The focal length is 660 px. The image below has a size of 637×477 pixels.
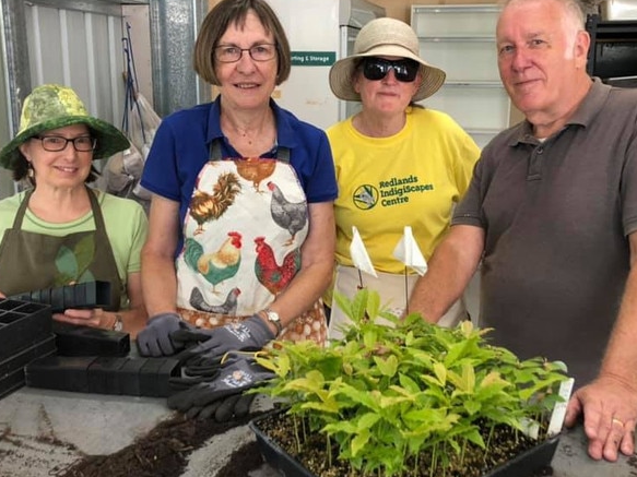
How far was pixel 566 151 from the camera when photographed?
1558 mm

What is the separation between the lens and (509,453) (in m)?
0.99

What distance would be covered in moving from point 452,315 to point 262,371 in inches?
42.3

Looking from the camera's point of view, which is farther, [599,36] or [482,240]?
[599,36]

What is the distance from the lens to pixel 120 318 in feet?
5.94

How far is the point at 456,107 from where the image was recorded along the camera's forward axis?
183 inches

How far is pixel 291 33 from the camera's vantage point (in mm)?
3555

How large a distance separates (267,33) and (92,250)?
768mm

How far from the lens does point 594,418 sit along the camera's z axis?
3.63ft

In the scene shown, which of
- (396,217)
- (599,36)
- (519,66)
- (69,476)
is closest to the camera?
(69,476)

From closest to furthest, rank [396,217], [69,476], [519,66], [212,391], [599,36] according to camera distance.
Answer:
[69,476] < [212,391] < [519,66] < [396,217] < [599,36]

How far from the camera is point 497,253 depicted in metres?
1.67

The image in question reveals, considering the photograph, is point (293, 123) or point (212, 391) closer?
point (212, 391)

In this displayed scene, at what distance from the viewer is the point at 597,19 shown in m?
3.06

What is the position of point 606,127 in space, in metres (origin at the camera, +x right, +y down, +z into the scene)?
(0.67, -0.26, 1.52)

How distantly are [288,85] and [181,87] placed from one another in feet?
2.13

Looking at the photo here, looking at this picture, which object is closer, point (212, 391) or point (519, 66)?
point (212, 391)

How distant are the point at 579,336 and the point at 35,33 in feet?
7.15

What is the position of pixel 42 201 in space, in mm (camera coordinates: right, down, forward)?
(-768, -103, 1848)

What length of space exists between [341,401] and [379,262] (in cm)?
125

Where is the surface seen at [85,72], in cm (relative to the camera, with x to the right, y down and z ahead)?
(-100, -72, 286)

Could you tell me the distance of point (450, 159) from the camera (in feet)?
7.10

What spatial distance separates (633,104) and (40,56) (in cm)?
211
